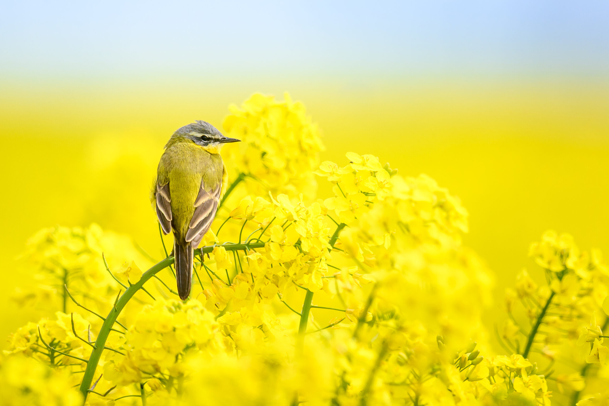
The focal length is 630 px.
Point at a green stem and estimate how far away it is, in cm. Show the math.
Location: (127, 297)
Edge pixels: (81, 381), (262, 242)
Size in the image = sqrt((262 - 81)**2 + (381 - 242)**2) = 228 px
True size ~ 15.2 cm
Depth = focal length * true size / size in the image = 630 * 15.2 / 228 = 42.0 cm
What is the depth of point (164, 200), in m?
0.610
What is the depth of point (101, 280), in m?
0.566
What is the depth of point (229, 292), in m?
0.462
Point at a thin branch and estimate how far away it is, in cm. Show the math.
Location: (537, 325)
Edge pixels: (523, 356), (553, 291)
Size in the image = sqrt((553 - 523)**2 + (356 - 291)**2) = 72 px
True size ~ 5.8 cm
Depth = focal length * true size / size in the image = 630 * 5.8 / 72 = 50.8 cm
